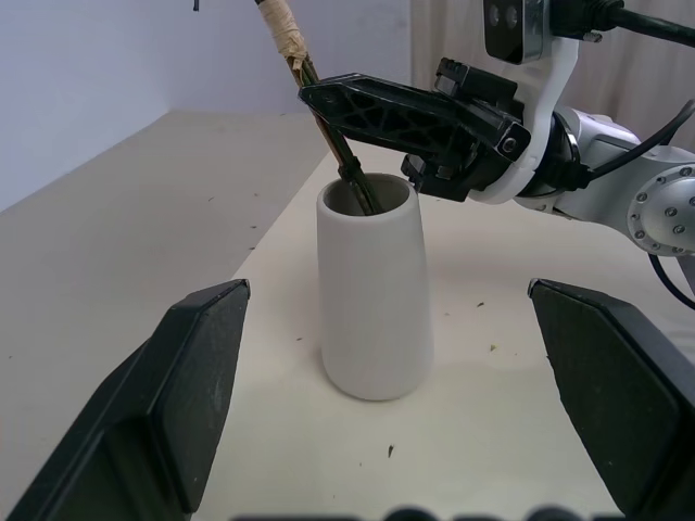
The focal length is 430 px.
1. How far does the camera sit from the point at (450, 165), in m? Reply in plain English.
0.213 m or so.
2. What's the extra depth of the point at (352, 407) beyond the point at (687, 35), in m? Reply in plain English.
My estimate is 0.121 m.
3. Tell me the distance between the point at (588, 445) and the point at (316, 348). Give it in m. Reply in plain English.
Roughly 0.257 m.
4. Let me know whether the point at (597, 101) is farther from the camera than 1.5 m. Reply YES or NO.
NO
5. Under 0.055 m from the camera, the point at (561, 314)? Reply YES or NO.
NO
